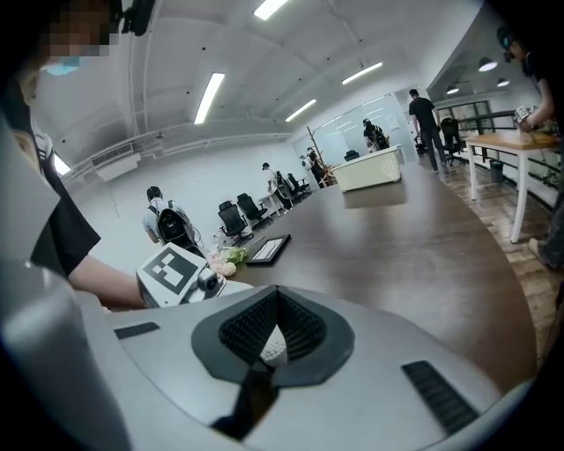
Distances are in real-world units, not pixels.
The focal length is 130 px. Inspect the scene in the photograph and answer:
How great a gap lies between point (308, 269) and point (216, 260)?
319 mm

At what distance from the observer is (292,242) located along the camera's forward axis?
444mm

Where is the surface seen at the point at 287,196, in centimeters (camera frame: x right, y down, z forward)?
(19.1, -70.2, 364.2)

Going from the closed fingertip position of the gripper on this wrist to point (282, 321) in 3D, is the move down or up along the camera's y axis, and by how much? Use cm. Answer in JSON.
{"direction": "down", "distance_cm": 2.7}

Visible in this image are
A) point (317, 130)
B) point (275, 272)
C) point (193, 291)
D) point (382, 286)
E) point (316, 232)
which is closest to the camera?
point (193, 291)

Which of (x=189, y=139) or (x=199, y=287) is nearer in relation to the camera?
(x=199, y=287)

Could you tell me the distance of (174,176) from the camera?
2.88 metres

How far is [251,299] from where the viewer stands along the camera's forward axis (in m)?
0.09

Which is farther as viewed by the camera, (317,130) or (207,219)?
(317,130)

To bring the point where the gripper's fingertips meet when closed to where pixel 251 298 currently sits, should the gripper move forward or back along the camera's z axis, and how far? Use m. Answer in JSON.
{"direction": "back", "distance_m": 0.021}

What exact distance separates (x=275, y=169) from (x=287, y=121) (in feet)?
7.73

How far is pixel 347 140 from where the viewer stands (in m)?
3.90

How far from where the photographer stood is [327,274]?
24.9 cm

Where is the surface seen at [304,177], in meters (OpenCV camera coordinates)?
(1.028, -1.948, 5.586)

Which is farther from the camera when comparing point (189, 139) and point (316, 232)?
point (189, 139)

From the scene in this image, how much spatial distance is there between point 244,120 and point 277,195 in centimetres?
279.6

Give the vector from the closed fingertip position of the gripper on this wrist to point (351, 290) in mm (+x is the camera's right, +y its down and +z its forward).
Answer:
(122, 59, 83)

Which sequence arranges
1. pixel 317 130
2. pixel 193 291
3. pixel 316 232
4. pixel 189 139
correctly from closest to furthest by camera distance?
pixel 193 291, pixel 316 232, pixel 189 139, pixel 317 130

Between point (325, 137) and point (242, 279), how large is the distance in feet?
17.96

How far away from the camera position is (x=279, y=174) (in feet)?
11.79

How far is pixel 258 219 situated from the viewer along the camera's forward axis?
4.07m

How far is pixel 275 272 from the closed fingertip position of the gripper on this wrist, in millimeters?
236

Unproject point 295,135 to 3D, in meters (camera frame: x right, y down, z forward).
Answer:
(0.631, -3.702, 5.066)

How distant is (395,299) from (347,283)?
0.270 ft

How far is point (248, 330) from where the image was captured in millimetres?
70

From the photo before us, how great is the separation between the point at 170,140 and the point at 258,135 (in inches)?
109.09

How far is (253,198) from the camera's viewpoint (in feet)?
13.77
